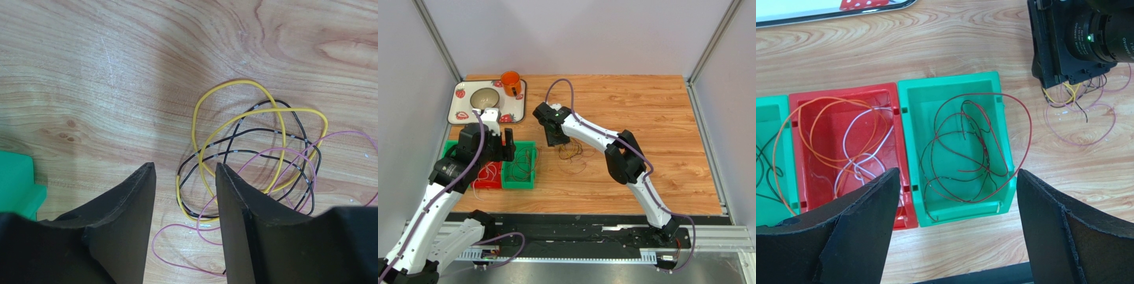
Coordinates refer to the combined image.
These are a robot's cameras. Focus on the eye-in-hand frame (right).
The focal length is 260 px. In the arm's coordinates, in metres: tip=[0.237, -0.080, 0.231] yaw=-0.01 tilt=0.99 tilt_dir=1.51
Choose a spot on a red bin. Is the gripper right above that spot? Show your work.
Red bin: at (843, 93)
Spot straight below the gripper: (946, 175)
Gap right in the image ≈ -0.121 m
Gap up in the image ≈ 0.091 m
Image right, in the arm's axes = (cos(yaw), sin(yaw)) = (cos(-0.01), sin(-0.01)) = (1.000, -0.010)
Image up, in the arm's axes = (-sin(yaw), cos(yaw)) = (0.010, 1.000)
Move = gap right · image right + gap up · image up = -0.121 · (1.000, -0.010) + 0.091 · (0.010, 1.000) = (-0.120, 0.092) m
Target = tip + move = (0.237, -0.080) + (-0.120, 0.092) = (0.117, 0.012) m
Distance to move = √((-0.120)² + 0.092²) = 0.151 m
Lined up (within 0.02 m)? 0.151 ≥ 0.02, so no
